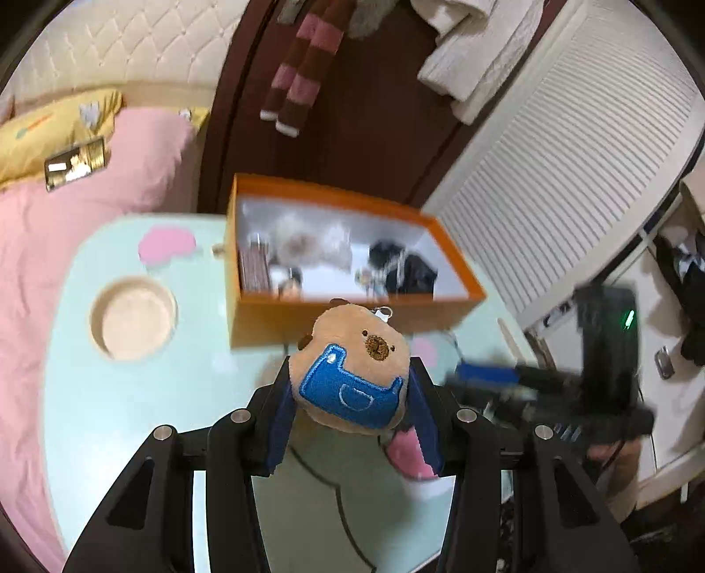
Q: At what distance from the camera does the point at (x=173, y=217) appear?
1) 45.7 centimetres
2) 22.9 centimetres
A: 2)
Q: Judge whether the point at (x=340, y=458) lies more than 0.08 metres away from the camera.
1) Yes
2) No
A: 1)
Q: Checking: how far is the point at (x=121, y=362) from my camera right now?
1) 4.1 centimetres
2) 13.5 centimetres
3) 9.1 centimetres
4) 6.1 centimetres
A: 2)
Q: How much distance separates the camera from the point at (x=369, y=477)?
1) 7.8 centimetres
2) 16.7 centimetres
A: 2)
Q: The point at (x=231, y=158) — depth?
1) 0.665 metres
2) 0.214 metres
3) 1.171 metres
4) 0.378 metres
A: 1)
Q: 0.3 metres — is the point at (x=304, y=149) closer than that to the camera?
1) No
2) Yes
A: 1)
